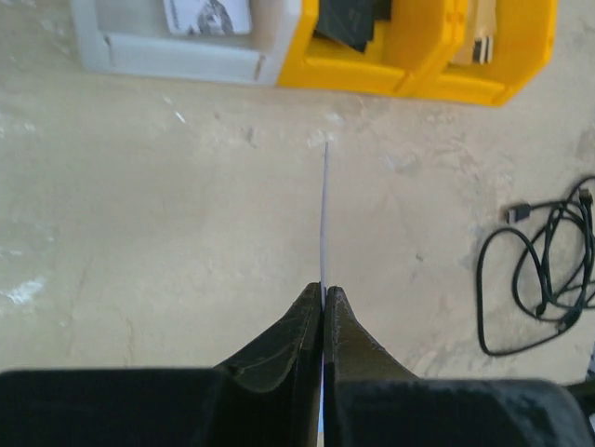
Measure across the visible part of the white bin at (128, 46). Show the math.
Actual span ≈ 12.1 cm
Opposite edges: (79, 42), (289, 42)
Apparent span = 289 − 79 = 210 px
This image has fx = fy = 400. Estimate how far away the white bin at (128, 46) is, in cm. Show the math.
Distance = focal length × actual span / apparent span = 400 × 12.1 / 210 = 23.0 cm
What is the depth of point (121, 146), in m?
0.281
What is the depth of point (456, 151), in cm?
43.4
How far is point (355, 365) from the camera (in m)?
0.077
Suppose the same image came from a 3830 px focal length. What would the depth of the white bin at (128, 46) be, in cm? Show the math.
Distance = focal length × actual span / apparent span = 3830 × 12.1 / 210 = 220.7 cm
